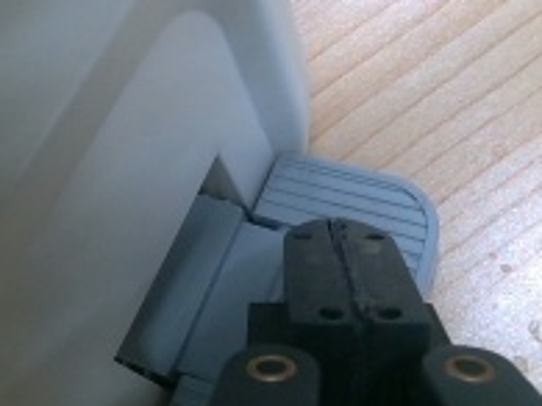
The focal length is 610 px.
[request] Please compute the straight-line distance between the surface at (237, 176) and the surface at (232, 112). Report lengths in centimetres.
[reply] 1.6 cm
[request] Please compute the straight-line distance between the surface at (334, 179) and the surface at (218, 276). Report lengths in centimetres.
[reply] 3.0 cm
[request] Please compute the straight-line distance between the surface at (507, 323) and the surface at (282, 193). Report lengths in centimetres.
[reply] 5.1 cm
